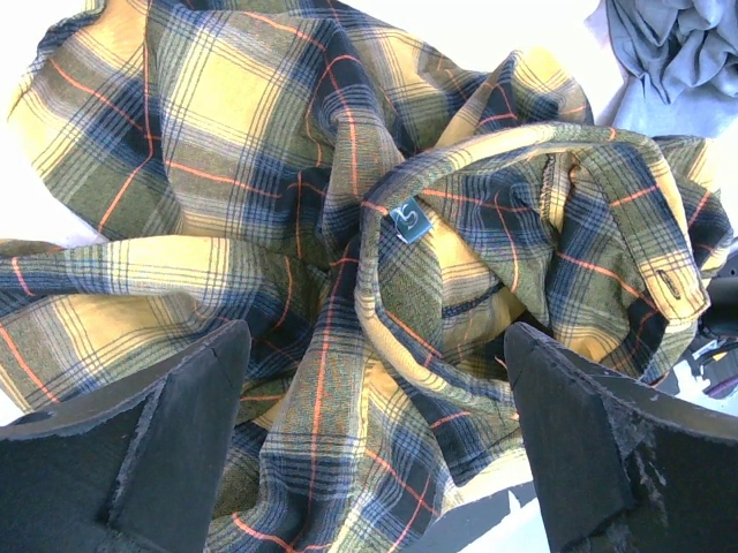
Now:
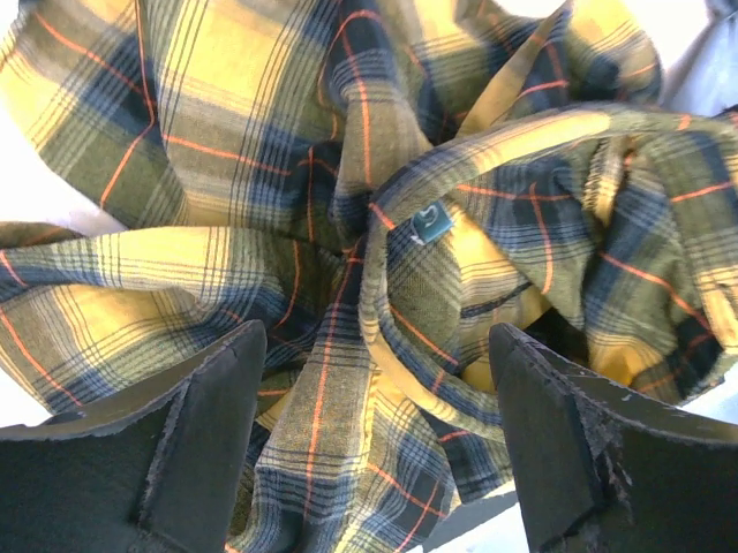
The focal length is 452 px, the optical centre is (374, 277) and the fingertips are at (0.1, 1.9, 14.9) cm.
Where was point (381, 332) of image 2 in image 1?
[376, 313]
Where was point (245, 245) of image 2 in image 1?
[243, 254]
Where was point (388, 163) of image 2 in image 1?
[372, 175]
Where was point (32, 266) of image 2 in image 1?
[42, 273]
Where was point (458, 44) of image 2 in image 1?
[422, 90]
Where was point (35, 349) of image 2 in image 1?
[33, 361]
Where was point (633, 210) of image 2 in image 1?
[581, 215]
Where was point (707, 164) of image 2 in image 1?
[635, 172]
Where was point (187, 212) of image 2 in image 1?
[184, 231]
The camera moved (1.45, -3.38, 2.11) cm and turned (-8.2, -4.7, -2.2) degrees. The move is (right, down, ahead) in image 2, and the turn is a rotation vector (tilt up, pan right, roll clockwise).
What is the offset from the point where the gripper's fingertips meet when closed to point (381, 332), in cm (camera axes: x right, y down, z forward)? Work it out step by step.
Match in image 1: (376, 313)
Lens distortion: small
With the camera's turn undone = (376, 313) rotated by (8.2, 4.7, 2.2) degrees = (413, 249)
Parallax in y = 249 − 332 = -83 px
Pixels from centre = 249 − 277 = -28 px
Depth = (focal length × move down − pixels from centre × move ahead) ÷ parallax = (452 × (-3.38) − (-28) × 2.11) ÷ (-83) = (-1527.76 − (-59.08)) ÷ (-83) = -1468.68 ÷ (-83) = 17.7 cm
Right of the camera = (x − centre x) × depth ÷ focal length = (381 − 374) × 17.7 ÷ 452 = 0.3 cm
Down from the camera = (y − centre y) × depth ÷ focal length = (332 − 277) × 17.7 ÷ 452 = 2.2 cm
From the fingertips = (right, down, depth) − fingertips = (0.3, 2.2, 17.7) − (0.1, 1.9, 14.9) = (0.2, 0.3, 2.8) cm
Between the fingers? no
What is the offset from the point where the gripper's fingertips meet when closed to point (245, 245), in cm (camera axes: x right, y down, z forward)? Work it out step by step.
Match in image 1: (243, 254)
Lens distortion: small
With the camera's turn undone = (243, 254) rotated by (8.2, 4.7, 2.2) degrees = (283, 185)
Parallax in y = 185 − 245 = -60 px
Pixels from centre = 185 − 277 = -92 px
Depth = (focal length × move down − pixels from centre × move ahead) ÷ parallax = (452 × (-3.38) − (-92) × 2.11) ÷ (-60) = (-1527.76 − (-194.12)) ÷ (-60) = -1333.64 ÷ (-60) = 22.2 cm
Right of the camera = (x − centre x) × depth ÷ focal length = (245 − 374) × 22.2 ÷ 452 = -6.3 cm
Down from the camera = (y − centre y) × depth ÷ focal length = (245 − 277) × 22.2 ÷ 452 = -1.6 cm
From the fingertips = (right, down, depth) − fingertips = (-6.3, -1.6, 22.2) − (0.1, 1.9, 14.9) = (-6.4, -3.5, 7.3) cm
Between the fingers? no
